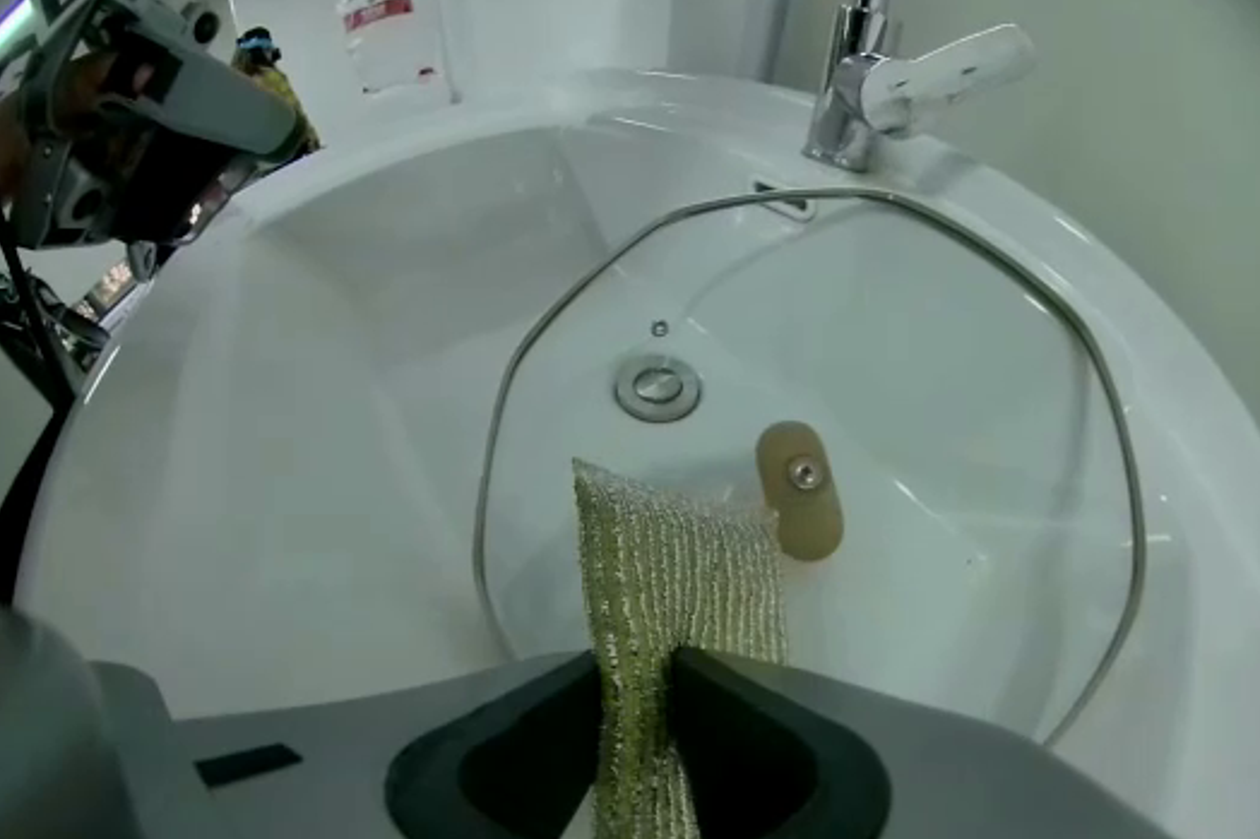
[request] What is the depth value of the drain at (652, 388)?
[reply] 26.2cm.
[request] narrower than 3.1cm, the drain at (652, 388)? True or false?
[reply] False
